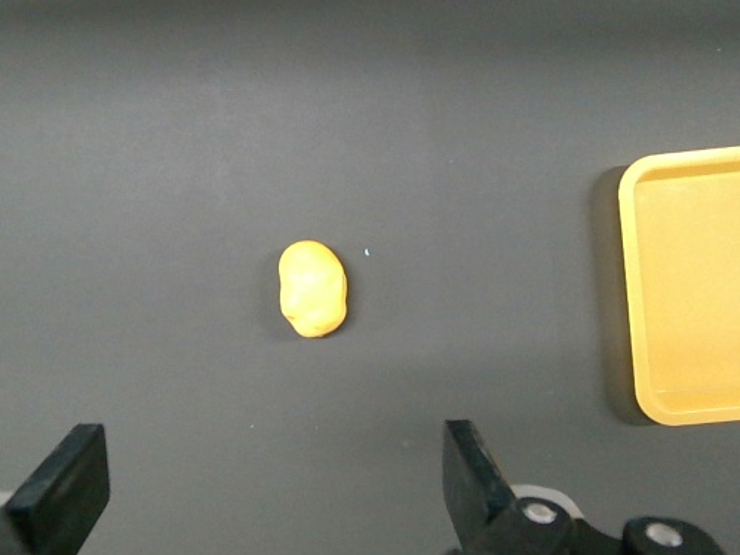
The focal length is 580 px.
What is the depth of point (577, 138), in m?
0.581
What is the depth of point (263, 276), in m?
0.597
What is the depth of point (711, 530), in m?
0.584
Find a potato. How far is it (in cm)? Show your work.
Location: (312, 288)
Edges: (311, 241), (316, 337)
Apparent size = √((316 - 311)² + (337 - 241)²) = 96 px
Real size ≈ 9.4 cm
Distance = focal length × real size / apparent size = 580 × 9.4 / 96 = 56.8 cm
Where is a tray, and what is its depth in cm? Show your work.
Location: (709, 282)
Edges: (700, 152), (700, 423)
Apparent size = 423 - 152 = 271 px
Real size ≈ 26.3 cm
Distance = focal length × real size / apparent size = 580 × 26.3 / 271 = 56.3 cm
